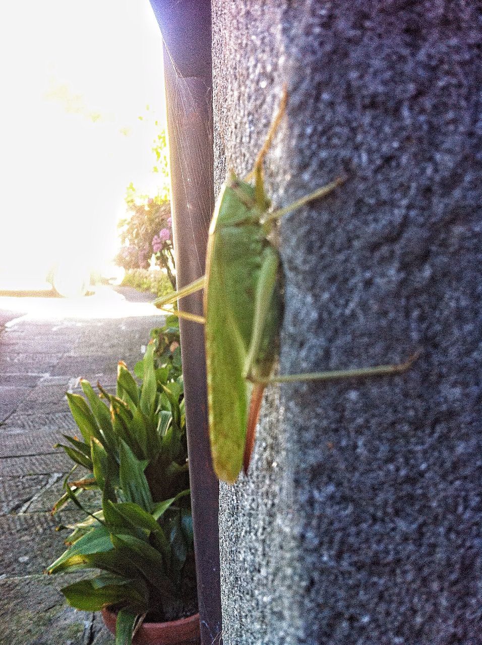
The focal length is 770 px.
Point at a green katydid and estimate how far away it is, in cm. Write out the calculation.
Position in the image: (245, 315)
Endpoints: (232, 482), (284, 92)
Apparent span = √((284 − 232)² + (482 − 92)²) = 393 px
Physical span ≈ 6.3 cm
Distance from the camera = focal length × physical span / apparent span = 770 × 6.3 / 393 = 12.3 cm
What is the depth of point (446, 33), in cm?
11.5
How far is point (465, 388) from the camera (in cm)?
12.0
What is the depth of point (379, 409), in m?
0.119
